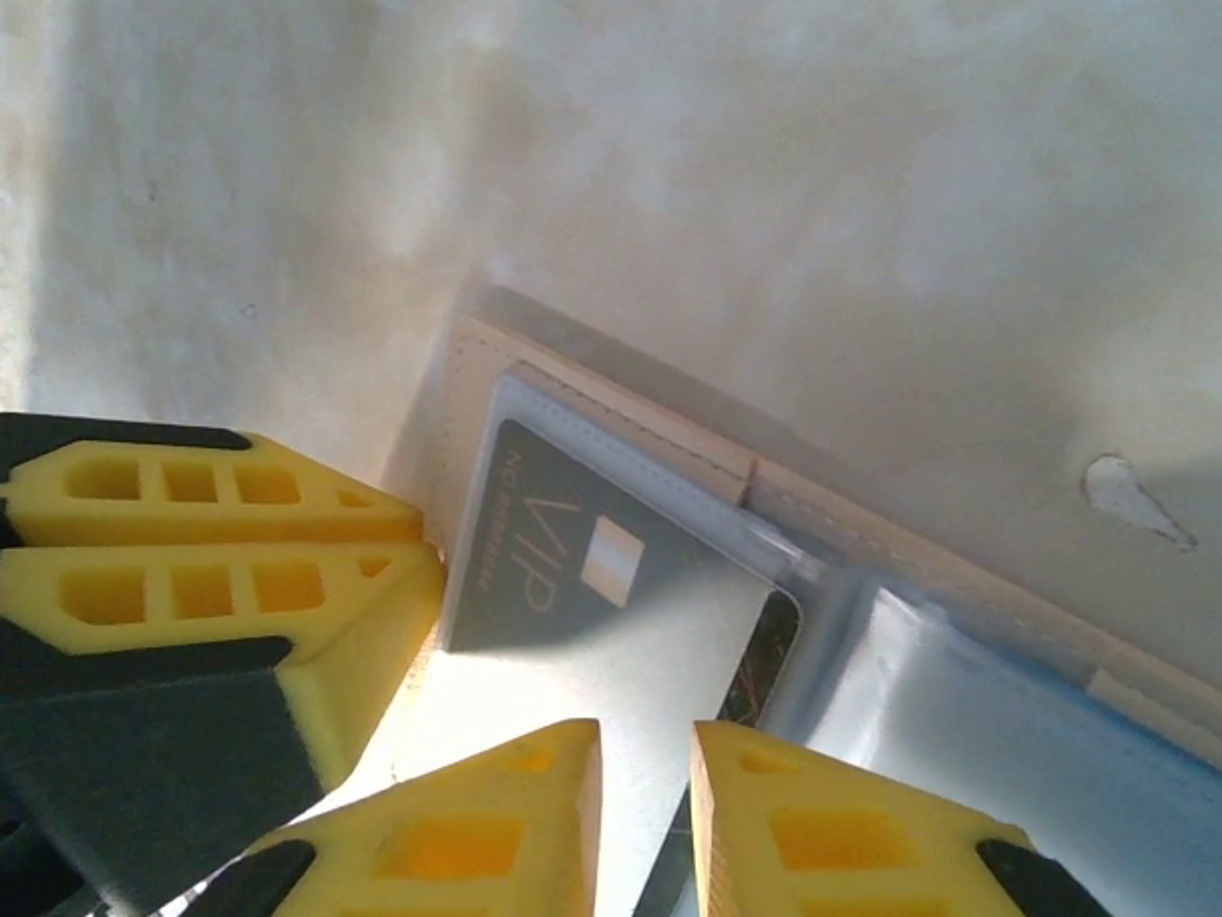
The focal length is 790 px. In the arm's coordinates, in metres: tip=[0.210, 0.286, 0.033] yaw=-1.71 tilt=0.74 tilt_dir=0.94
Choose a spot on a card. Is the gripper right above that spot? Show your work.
Card: at (583, 564)
Where the gripper would land: (700, 727)
Gap right in the picture ~ -0.020 m
Gap up in the picture ~ 0.018 m
Picture right, in the arm's axes = (cos(yaw), sin(yaw)) = (cos(-1.71), sin(-1.71)) = (-0.139, -0.990)
Picture up, in the arm's axes = (-sin(yaw), cos(yaw)) = (0.990, -0.139)
Move = gap right * picture right + gap up * picture up = -0.020 * (-0.139, -0.990) + 0.018 * (0.990, -0.139) = (0.021, 0.017) m
Target = tip + move = (0.210, 0.286) + (0.021, 0.017) = (0.231, 0.303) m
Distance to move = sqrt(0.021**2 + 0.017**2) = 0.027 m
Lined up (within 0.02 m)? 0.027 >= 0.02, so no
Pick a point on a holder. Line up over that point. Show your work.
Holder: at (459, 413)
Where the gripper would land: (700, 727)
Gap right in the picture ~ -0.060 m
Gap up in the picture ~ 0.038 m
Picture right, in the arm's axes = (cos(yaw), sin(yaw)) = (cos(-1.71), sin(-1.71)) = (-0.139, -0.990)
Picture up, in the arm's axes = (-sin(yaw), cos(yaw)) = (0.990, -0.139)
Move = gap right * picture right + gap up * picture up = -0.060 * (-0.139, -0.990) + 0.038 * (0.990, -0.139) = (0.046, 0.054) m
Target = tip + move = (0.210, 0.286) + (0.046, 0.054) = (0.256, 0.340) m
Distance to move = sqrt(0.046**2 + 0.054**2) = 0.071 m
Already lined up (within 0.02 m)? 0.071 >= 0.02, so no
